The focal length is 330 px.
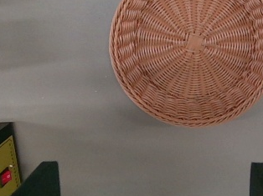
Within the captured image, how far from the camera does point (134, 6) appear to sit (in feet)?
1.794

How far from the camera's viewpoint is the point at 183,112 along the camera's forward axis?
1.944ft

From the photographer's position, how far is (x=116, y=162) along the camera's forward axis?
681 millimetres

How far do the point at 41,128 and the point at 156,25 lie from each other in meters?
0.308

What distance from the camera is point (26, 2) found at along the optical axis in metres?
0.611

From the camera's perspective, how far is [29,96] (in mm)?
664

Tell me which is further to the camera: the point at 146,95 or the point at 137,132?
the point at 137,132

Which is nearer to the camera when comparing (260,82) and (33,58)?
(260,82)

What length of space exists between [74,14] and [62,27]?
0.107 feet

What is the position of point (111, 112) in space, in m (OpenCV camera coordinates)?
(-0.036, 0.026, 0.651)

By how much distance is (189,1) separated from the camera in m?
0.555

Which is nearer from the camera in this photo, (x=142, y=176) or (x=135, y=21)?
(x=135, y=21)

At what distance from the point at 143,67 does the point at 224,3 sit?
18.7 centimetres

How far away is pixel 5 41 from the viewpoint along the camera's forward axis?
63.9 centimetres

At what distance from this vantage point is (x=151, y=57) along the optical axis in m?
0.595

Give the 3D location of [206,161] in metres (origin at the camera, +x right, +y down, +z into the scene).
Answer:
(0.152, 0.128, 0.654)

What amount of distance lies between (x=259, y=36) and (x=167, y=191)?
364 millimetres
